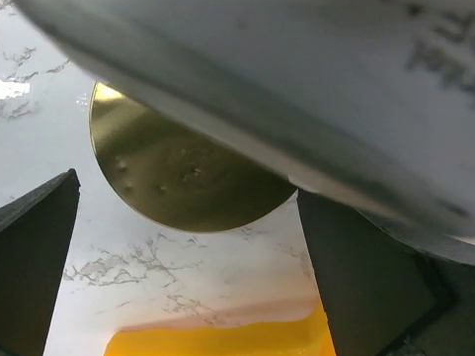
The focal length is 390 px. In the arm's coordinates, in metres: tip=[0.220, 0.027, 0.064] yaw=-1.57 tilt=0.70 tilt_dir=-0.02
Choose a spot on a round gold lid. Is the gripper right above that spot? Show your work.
Round gold lid: pixel (185, 181)
Where the gripper would land: (185, 187)
Offset right in the picture ≈ 0.000 m
Offset up in the picture ≈ 0.004 m
Picture right, in the arm's axes = (cos(yaw), sin(yaw)) = (cos(-1.57), sin(-1.57)) = (0.001, -1.000)
Picture up, in the arm's axes = (-sin(yaw), cos(yaw)) = (1.000, 0.001)
Move = offset right × picture right + offset up × picture up = 0.000 × (0.001, -1.000) + 0.004 × (1.000, 0.001) = (0.004, 0.000) m
New position = tip + move = (0.220, 0.027) + (0.004, 0.000) = (0.224, 0.027) m
Distance to move = √(0.004² + 0.000²) = 0.004 m
Lined up (within 0.02 m)? 0.004 < 0.02, so yes
